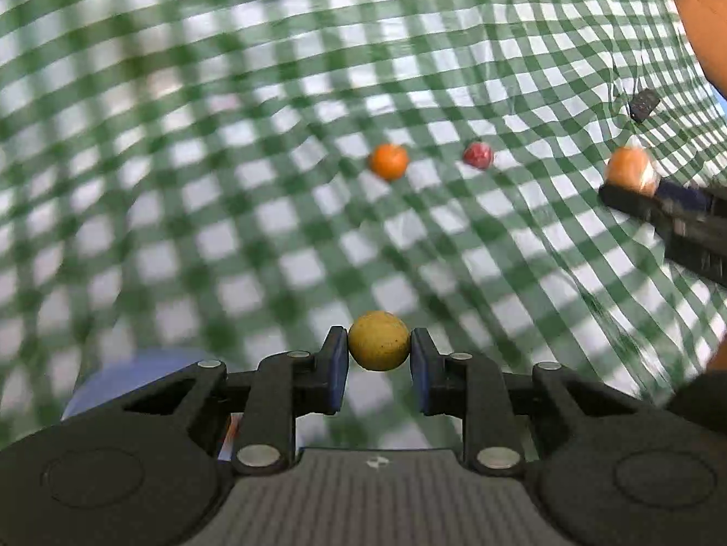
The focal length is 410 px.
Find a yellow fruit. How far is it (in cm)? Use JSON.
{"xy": [379, 339], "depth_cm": 13.3}
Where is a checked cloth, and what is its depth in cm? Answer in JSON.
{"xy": [228, 91], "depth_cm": 44.9}
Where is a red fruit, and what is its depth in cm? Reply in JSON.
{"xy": [478, 155], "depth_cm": 45.2}
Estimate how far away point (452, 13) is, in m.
0.508
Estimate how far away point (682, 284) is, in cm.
39.6
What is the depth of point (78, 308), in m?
0.283
